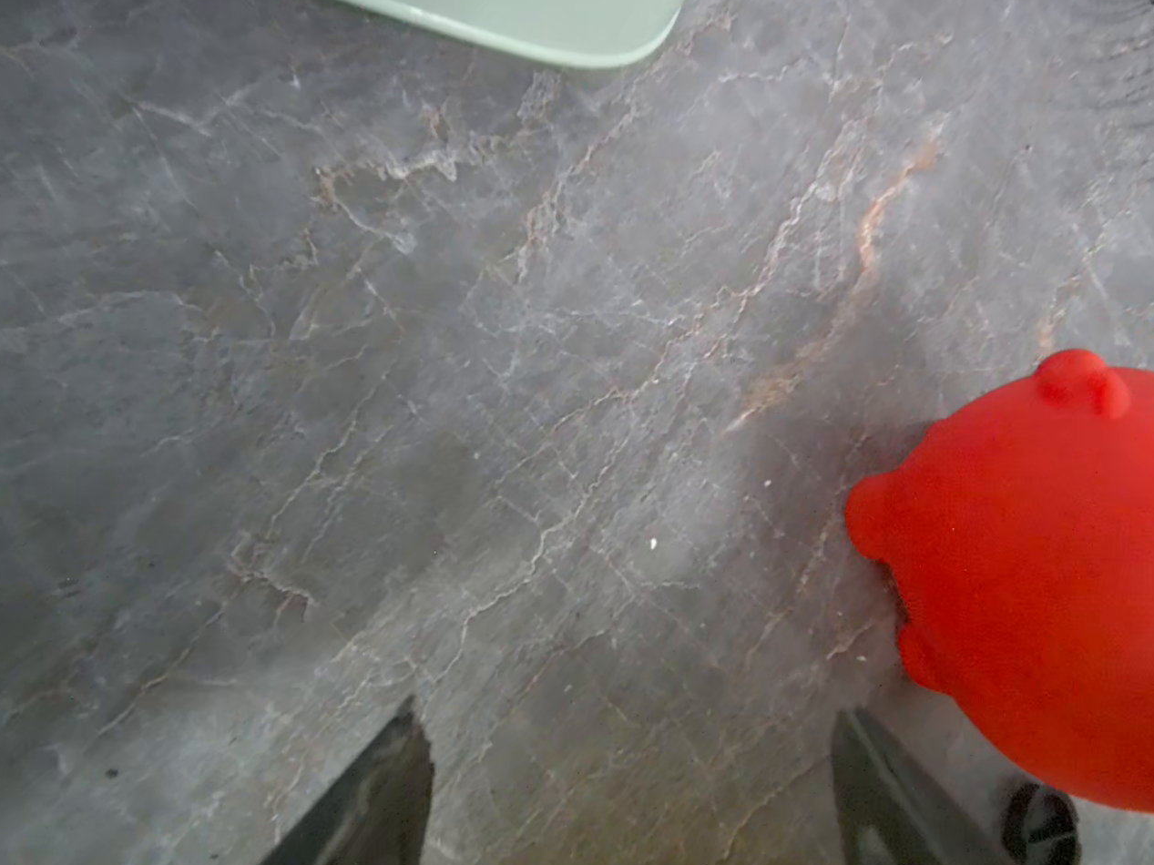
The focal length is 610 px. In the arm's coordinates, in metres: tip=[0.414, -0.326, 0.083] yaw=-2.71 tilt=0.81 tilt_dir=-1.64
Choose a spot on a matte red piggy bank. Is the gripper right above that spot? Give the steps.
Matte red piggy bank: pixel (1148, 630)
Going straight down, the gripper lands at: (503, 656)
Gap right in the picture ≈ 0.127 m
Gap up in the picture ≈ 0.008 m
Picture right, in the arm's axes = (cos(yaw), sin(yaw)) = (cos(-2.71), sin(-2.71)) = (-0.908, -0.418)
Picture up, in the arm's axes = (-sin(yaw), cos(yaw)) = (0.418, -0.908)
Move = gap right · picture right + gap up · picture up = 0.127 · (-0.908, -0.418) + 0.008 · (0.418, -0.908) = (-0.112, -0.060) m
New position = tip + move = (0.414, -0.326) + (-0.112, -0.060) = (0.302, -0.386) m
Distance to move = √((-0.112)² + (-0.060)²) = 0.127 m
Lined up (within 0.02 m)? 0.127 ≥ 0.02, so no
